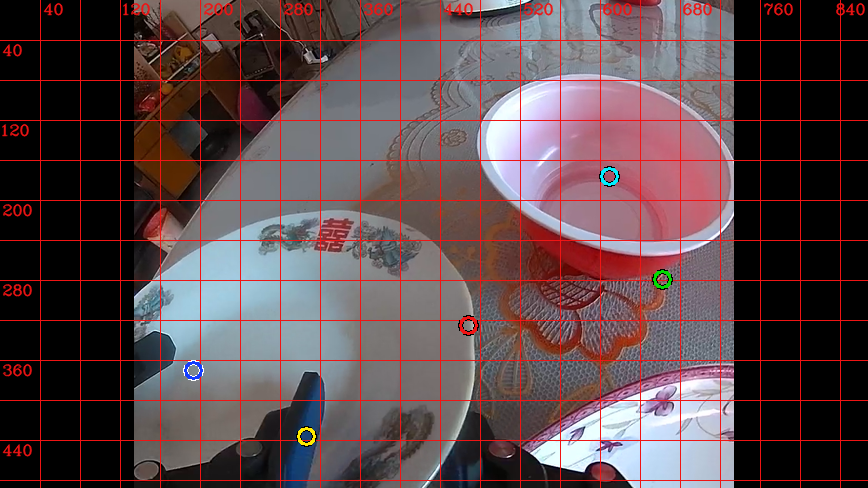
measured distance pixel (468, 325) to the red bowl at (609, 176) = 5 in.
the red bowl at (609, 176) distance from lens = 7 in.
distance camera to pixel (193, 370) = 5 in.
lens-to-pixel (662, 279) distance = 5 in.
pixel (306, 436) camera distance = 3 in.
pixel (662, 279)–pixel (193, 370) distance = 9 in.
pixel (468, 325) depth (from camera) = 4 in.
